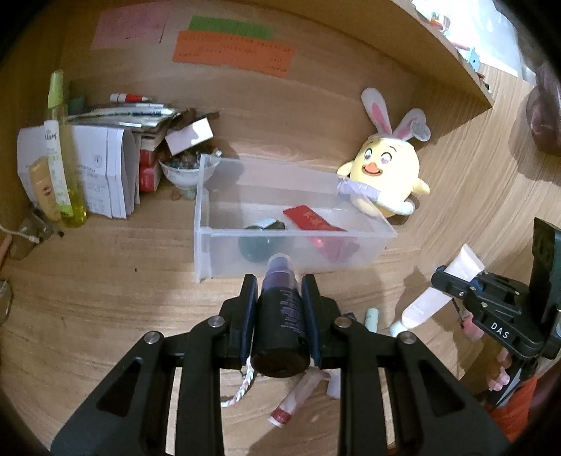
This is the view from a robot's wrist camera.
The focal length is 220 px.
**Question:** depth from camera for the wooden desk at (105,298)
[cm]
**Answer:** 16.2 cm

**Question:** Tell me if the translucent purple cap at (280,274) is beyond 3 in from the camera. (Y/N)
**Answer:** Y

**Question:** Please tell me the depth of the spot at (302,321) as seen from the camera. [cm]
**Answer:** 8.9 cm

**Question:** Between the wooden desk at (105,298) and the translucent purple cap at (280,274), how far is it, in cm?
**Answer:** 19.5 cm

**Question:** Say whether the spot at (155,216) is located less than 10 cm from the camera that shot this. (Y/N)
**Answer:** N

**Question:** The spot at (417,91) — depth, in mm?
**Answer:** 368 mm

